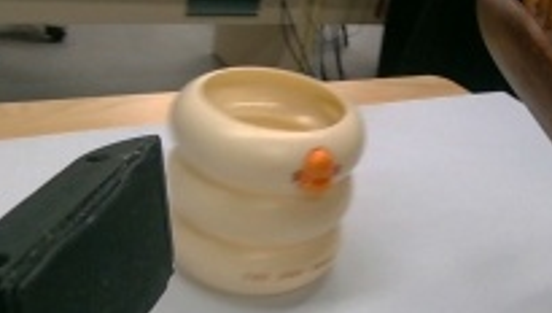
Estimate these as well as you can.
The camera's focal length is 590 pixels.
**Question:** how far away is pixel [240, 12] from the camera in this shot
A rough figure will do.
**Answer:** 65 inches

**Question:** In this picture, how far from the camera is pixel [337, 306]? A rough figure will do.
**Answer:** 13 inches

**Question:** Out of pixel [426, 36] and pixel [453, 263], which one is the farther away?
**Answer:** pixel [426, 36]

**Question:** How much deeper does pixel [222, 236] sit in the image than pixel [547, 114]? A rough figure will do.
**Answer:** 5 inches

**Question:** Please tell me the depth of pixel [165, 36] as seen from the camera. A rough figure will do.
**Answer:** 92 inches

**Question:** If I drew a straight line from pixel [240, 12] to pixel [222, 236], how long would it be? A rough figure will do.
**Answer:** 56 inches

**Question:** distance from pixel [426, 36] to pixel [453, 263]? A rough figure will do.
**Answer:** 48 inches

